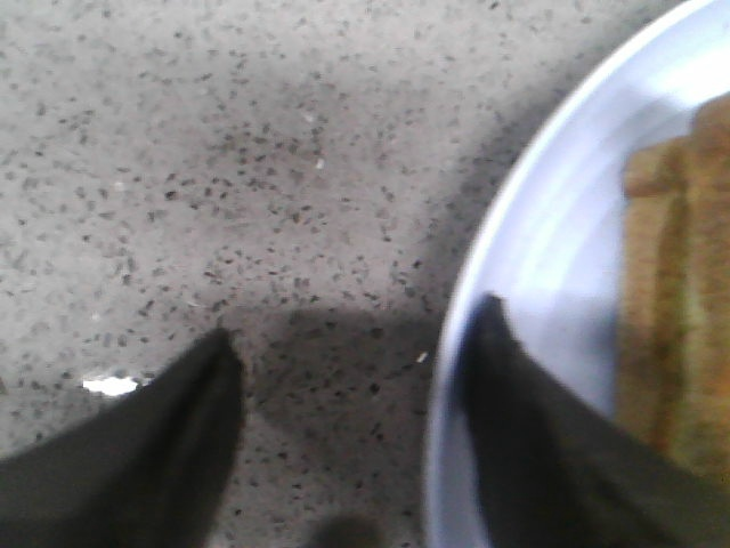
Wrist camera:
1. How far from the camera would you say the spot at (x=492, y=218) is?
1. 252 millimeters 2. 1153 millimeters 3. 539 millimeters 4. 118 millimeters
4. 118 millimeters
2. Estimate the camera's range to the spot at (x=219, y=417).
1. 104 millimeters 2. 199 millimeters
1. 104 millimeters
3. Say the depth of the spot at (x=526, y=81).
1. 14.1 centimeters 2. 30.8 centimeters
1. 14.1 centimeters
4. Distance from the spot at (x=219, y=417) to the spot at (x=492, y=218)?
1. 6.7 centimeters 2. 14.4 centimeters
1. 6.7 centimeters
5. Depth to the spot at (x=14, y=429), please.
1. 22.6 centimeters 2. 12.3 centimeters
2. 12.3 centimeters
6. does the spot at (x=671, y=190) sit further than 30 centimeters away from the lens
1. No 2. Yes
1. No
